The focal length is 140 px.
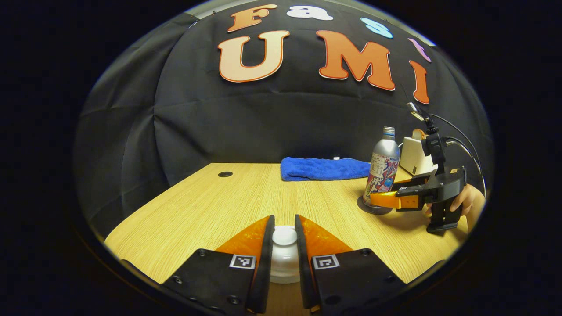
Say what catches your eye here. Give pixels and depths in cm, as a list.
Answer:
- white teacup lid (284, 237): 10.3 cm

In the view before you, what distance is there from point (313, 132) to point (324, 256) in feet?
1.716

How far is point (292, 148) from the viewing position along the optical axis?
0.580m

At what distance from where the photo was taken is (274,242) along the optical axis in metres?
0.097

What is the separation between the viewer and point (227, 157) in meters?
0.612

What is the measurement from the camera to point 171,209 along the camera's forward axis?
9.87 inches

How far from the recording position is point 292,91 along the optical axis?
470mm

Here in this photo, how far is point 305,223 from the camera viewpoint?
0.418ft

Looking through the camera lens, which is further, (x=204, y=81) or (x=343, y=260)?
(x=204, y=81)

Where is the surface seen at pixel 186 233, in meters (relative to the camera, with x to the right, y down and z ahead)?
(-0.180, 0.154, 0.187)

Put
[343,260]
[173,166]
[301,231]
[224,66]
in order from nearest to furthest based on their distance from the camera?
[343,260], [301,231], [224,66], [173,166]

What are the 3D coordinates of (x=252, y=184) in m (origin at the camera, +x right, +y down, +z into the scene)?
(-0.092, 0.081, 0.433)

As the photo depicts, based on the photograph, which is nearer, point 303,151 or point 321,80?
point 321,80

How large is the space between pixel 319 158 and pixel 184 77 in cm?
76.4

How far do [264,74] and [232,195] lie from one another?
504 millimetres

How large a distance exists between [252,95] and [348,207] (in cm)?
53.4

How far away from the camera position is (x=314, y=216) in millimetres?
262

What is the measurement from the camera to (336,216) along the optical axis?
0.828 feet
